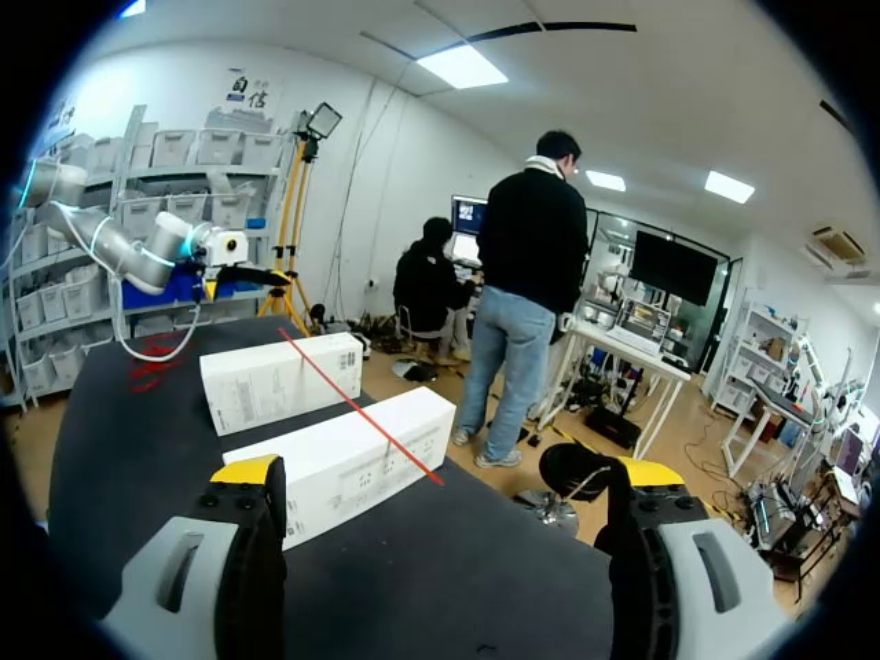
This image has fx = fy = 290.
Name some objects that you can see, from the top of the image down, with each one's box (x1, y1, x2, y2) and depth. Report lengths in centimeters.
- yellow tripod: [258, 138, 316, 337], 178.7 cm
- computer monitor: [452, 195, 487, 235], 245.5 cm
- black television screen: [628, 231, 718, 305], 140.8 cm
- computer monitor: [450, 232, 480, 265], 263.0 cm
- white table: [538, 318, 690, 459], 154.9 cm
- white cardboard box: [199, 333, 363, 436], 34.9 cm
- white cardboard box: [223, 388, 455, 550], 24.1 cm
- black round stool: [514, 444, 613, 536], 81.5 cm

